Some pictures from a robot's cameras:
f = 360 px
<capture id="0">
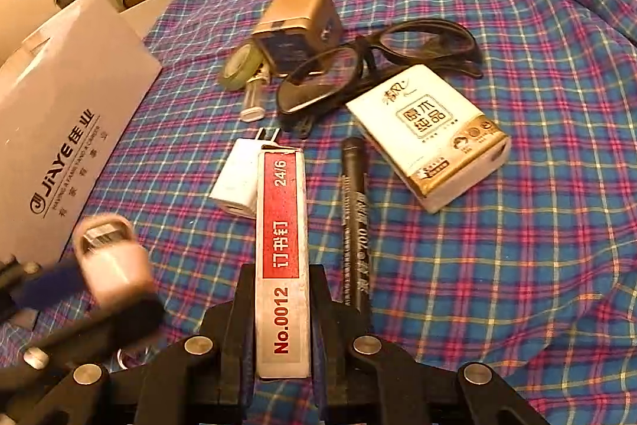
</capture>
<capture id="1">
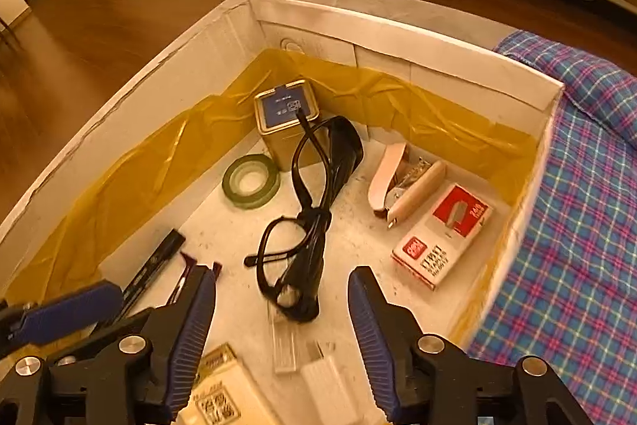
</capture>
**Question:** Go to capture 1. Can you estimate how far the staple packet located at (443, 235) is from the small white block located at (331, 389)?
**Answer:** Approx. 11.7 cm.

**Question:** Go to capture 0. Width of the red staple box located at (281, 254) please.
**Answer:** Approx. 1.5 cm.

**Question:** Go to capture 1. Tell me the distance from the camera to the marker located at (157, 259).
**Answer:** Approx. 27.2 cm.

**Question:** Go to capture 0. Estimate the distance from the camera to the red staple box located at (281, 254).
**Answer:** Approx. 10.0 cm.

